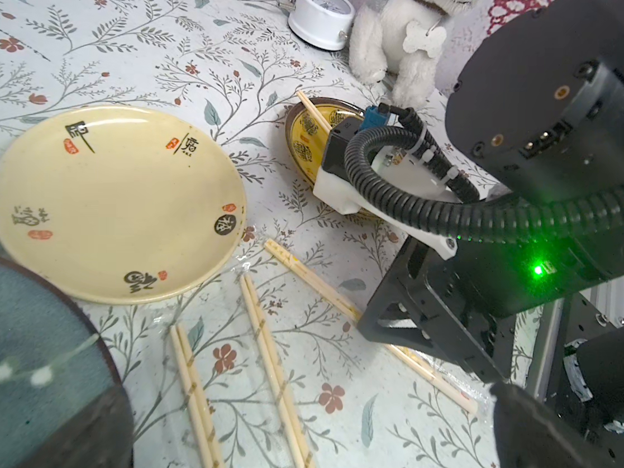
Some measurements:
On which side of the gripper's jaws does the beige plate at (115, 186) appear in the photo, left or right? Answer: Left
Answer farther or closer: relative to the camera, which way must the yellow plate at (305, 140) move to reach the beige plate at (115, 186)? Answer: Closer
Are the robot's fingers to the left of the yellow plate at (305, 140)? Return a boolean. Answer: False
